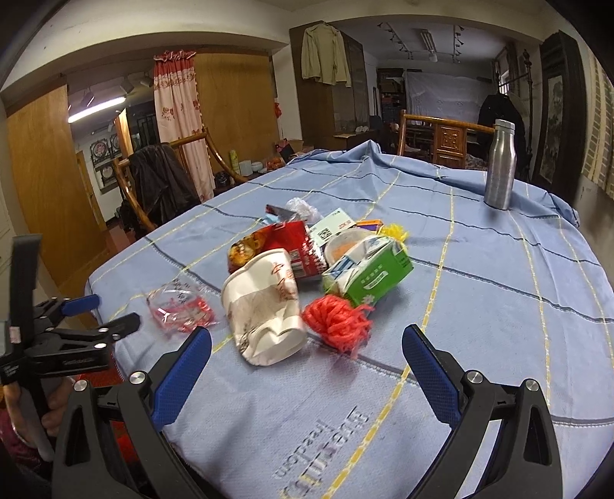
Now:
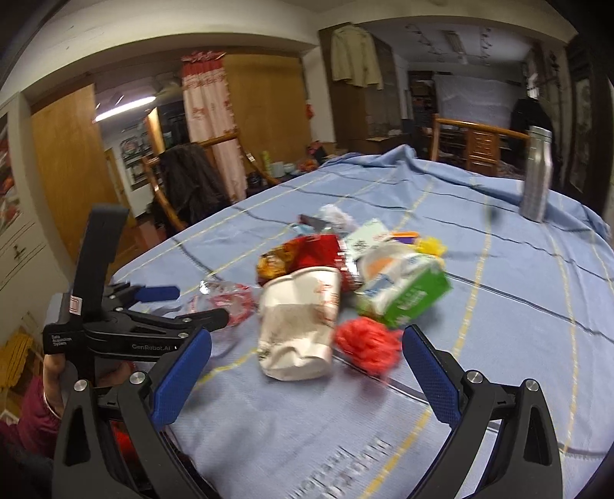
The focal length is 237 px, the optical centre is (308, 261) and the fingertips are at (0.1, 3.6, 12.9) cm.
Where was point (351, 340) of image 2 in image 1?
[318, 317]
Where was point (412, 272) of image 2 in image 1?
[374, 252]
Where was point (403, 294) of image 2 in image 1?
[366, 273]
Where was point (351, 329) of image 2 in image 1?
[318, 307]
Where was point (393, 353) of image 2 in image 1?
[359, 328]
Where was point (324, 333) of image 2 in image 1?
[291, 307]
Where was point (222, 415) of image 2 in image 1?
[204, 399]
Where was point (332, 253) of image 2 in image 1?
[299, 239]
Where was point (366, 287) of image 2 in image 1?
[331, 269]
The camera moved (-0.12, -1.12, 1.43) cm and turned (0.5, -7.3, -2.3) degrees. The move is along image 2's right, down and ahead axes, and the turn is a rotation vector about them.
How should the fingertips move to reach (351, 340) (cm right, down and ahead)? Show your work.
Match in image 1: (318, 317)
Lens distortion: too large to triangulate
Estimated depth ≈ 15.5 cm
Right of the camera ≈ 2.9 cm
Down from the camera ≈ 5.4 cm
Offset = (right, down, depth) - fingertips = (2.9, 5.4, 15.5) - (0.1, 3.6, 12.9) = (2.8, 1.8, 2.6) cm
Would the fingertips close on that exact spot? no
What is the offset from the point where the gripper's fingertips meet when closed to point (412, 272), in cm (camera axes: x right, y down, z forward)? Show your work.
Match in image 1: (374, 252)
Lens distortion: small
Corrected for the turn = (374, 252) rotated by (-0.5, 7.3, 2.3) degrees = (408, 257)
Disparity in y = 257 - 272 = -15 px
Pixels from centre = 257 - 261 = -4 px
Depth = (focal length · move down - pixels from centre · move ahead) / disparity = (237 · (-1.12) - (-4) · 1.43) / (-15) = (-265.44 - (-5.72)) / (-15) = -259.72 / (-15) = 17.3 cm
Right of the camera ≈ 8.1 cm
Down from the camera ≈ 0.8 cm
Offset = (right, down, depth) - fingertips = (8.1, 0.8, 17.3) - (0.1, 3.6, 12.9) = (8.0, -2.8, 4.4) cm
Would the fingertips close on that exact spot? no
